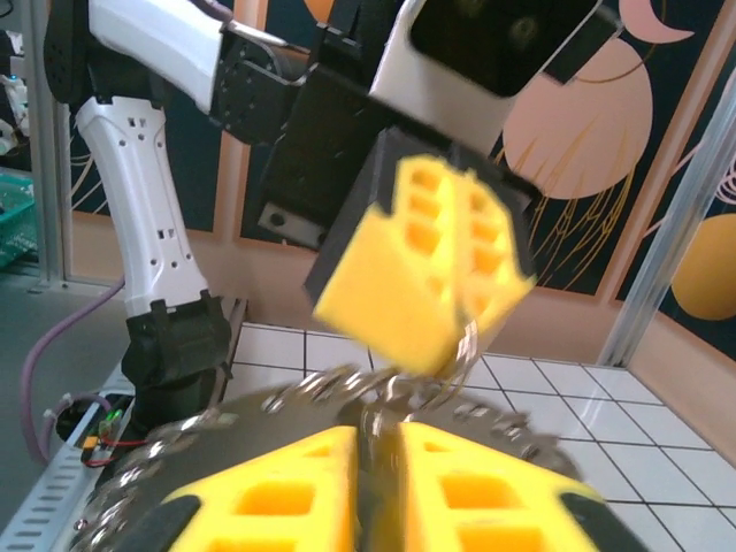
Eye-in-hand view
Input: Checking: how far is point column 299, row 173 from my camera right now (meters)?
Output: around 0.157 meters
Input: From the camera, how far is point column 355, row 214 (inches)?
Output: around 4.7 inches
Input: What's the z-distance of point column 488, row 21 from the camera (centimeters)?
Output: around 12.8 centimeters
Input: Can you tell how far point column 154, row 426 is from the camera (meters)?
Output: around 0.446 meters
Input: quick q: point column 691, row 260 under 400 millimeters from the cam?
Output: no
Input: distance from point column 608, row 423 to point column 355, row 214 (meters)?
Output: around 0.693 meters
